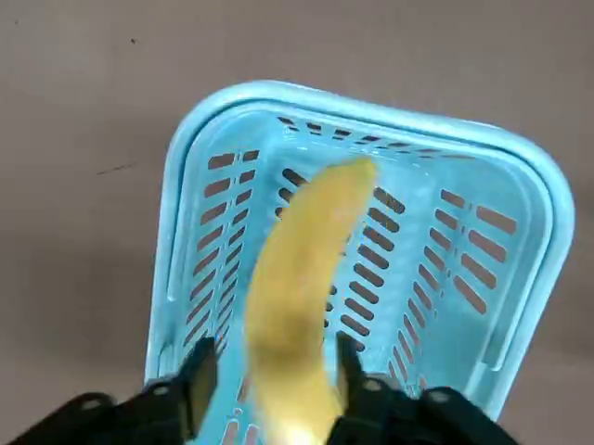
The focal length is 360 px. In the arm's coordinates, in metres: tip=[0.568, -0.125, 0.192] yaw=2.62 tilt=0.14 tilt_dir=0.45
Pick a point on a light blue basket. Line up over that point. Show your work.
Light blue basket: at (448, 271)
Where the gripper would land: (282, 332)
Gap right in the image ≈ 0.109 m
Gap up in the image ≈ -0.005 m (measured parallel to the ground, though from here the point appears above the landing spot)
Image right, in the arm's axes = (cos(yaw), sin(yaw)) = (cos(2.62), sin(2.62)) = (-0.867, 0.498)
Image up, in the arm's axes = (-sin(yaw), cos(yaw)) = (-0.498, -0.867)
Move = gap right × image right + gap up × image up = 0.109 × (-0.867, 0.498) + (-0.005) × (-0.498, -0.867) = (-0.092, 0.059) m
Goal = tip + move = (0.568, -0.125) + (-0.092, 0.059) = (0.476, -0.066) m
Distance to move = √((-0.092)² + 0.059²) = 0.109 m
Lined up before moving (within 0.02 m)? 0.109 ≥ 0.02, so no
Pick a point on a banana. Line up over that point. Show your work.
Banana: at (298, 402)
Where the gripper would land: (282, 332)
Gap right in the image ≈ 0.009 m
Gap up in the image ≈ -0.027 m
Image right, in the arm's axes = (cos(yaw), sin(yaw)) = (cos(2.62), sin(2.62)) = (-0.867, 0.498)
Image up, in the arm's axes = (-sin(yaw), cos(yaw)) = (-0.498, -0.867)
Move = gap right × image right + gap up × image up = 0.009 × (-0.867, 0.498) + (-0.027) × (-0.498, -0.867) = (0.006, 0.028) m
Goal = tip + move = (0.568, -0.125) + (0.006, 0.028) = (0.574, -0.097) m
Distance to move = √(0.006² + 0.028²) = 0.029 m
Lined up before moving (within 0.02 m)? 0.029 ≥ 0.02, so no
